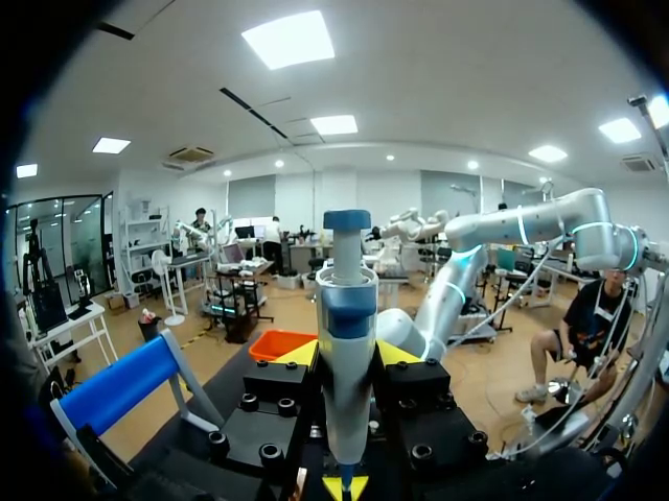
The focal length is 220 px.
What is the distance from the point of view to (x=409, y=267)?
5206 mm

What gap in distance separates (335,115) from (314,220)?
3145mm

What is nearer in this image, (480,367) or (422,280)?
(480,367)

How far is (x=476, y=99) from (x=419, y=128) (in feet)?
3.934

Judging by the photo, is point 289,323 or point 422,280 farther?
point 422,280

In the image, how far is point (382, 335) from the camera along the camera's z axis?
14.03 inches

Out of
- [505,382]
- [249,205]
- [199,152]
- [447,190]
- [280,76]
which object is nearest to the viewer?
[505,382]

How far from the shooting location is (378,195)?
5.123m

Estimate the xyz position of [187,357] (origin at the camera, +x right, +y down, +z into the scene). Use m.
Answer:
(-1.523, 0.929, 1.591)

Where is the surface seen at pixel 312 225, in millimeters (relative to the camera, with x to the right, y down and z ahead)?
(-836, -878, 5434)

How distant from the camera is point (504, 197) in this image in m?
4.629

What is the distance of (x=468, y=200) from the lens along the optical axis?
4853 mm

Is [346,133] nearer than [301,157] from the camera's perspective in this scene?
Yes

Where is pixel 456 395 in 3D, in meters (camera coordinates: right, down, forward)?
(0.816, 0.991, 1.275)

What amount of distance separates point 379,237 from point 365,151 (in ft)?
8.569

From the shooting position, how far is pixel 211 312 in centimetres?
245.2

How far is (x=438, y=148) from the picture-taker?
3.280 meters

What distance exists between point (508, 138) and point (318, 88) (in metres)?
2.872

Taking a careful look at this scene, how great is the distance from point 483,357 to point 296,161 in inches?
182.68

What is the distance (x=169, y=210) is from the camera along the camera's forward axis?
365.7 centimetres

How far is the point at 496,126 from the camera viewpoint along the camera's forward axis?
214.4cm

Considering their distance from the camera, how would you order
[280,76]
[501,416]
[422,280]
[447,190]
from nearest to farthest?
[501,416] < [280,76] < [422,280] < [447,190]

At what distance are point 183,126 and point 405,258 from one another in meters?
5.069
